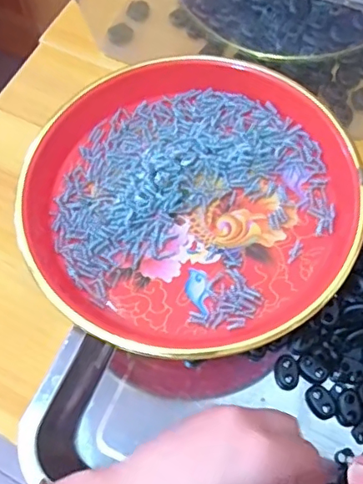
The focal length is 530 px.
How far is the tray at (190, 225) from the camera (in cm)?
36.2
